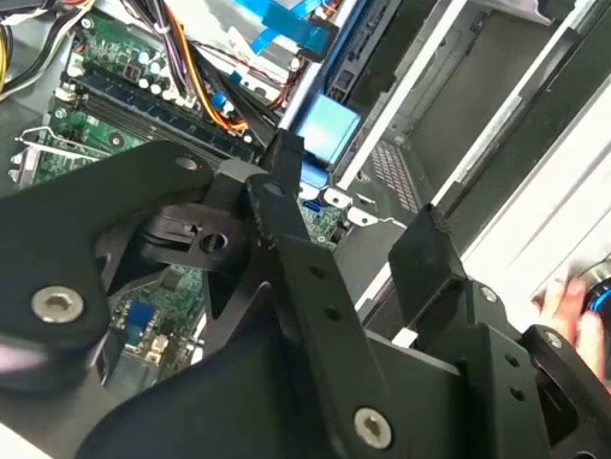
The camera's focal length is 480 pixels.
Question: Estimate how far from the lens the spot at (x=591, y=401) is.
[a] 1.8 centimetres [b] 5.6 centimetres [c] 3.1 centimetres [d] 10.1 centimetres
Answer: d

Question: Looking at this photo, what's the depth of the spot at (x=76, y=249)?
[a] 3.6 centimetres [b] 7.5 centimetres
Answer: b

Question: From the camera, how far is the spot at (x=532, y=17)?
[a] 21.5 centimetres [b] 36.7 centimetres
Answer: a

